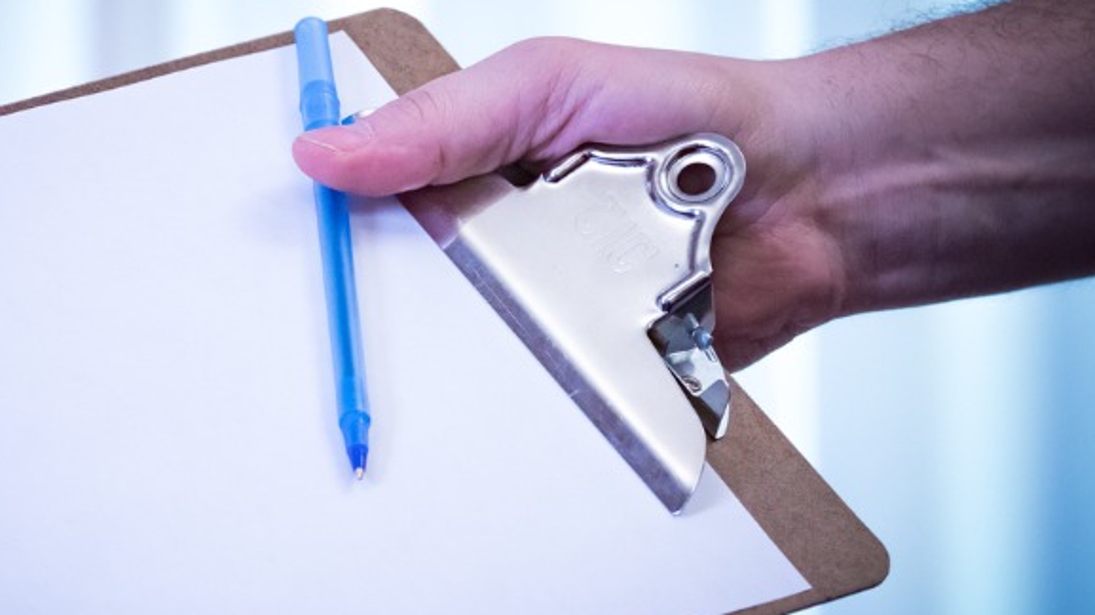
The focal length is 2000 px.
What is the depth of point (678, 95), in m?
0.670
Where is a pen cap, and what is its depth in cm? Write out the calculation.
Pixel: (315, 74)
Opposite edges: (310, 18), (321, 126)
Apparent size = sqrt((321 - 310)^2 + (126 - 18)^2) = 109 px
Real size: about 3.6 cm
Distance from the camera = focal length * real size / apparent size = 2000 * 3.6 / 109 = 66.1 cm
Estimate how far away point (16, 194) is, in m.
0.641
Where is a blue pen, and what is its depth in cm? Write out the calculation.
Pixel: (336, 249)
Opposite edges: (310, 21), (359, 477)
Apparent size = sqrt((359 - 310)^2 + (477 - 21)^2) = 459 px
Real size: about 14.0 cm
Distance from the camera = focal length * real size / apparent size = 2000 * 14.0 / 459 = 61.0 cm
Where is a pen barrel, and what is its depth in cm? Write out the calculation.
Pixel: (342, 302)
Opposite edges: (329, 188), (344, 428)
Apparent size = sqrt((344 - 329)^2 + (428 - 188)^2) = 240 px
Real size: about 7.2 cm
Distance from the camera = focal length * real size / apparent size = 2000 * 7.2 / 240 = 60.0 cm
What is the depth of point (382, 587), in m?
0.543
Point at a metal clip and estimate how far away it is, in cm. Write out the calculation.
Pixel: (608, 287)
Opposite edges: (547, 173), (703, 465)
Apparent size = sqrt((703 - 547)^2 + (465 - 173)^2) = 331 px
Real size: about 10.1 cm
Distance from the camera = focal length * real size / apparent size = 2000 * 10.1 / 331 = 61.0 cm
